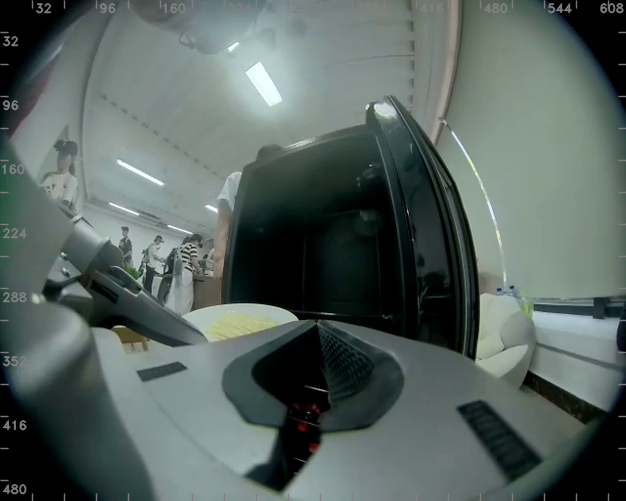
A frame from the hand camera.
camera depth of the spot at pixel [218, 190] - 3121 mm.
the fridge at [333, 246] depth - 538 mm.
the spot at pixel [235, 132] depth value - 1736 mm.
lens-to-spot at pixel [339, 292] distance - 494 mm.
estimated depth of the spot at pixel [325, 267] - 532 mm.
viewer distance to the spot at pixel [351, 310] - 464 mm.
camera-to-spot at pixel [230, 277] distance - 288 mm.
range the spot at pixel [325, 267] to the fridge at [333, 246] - 84 mm.
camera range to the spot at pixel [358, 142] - 261 mm.
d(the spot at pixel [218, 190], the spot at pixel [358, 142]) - 3996 mm.
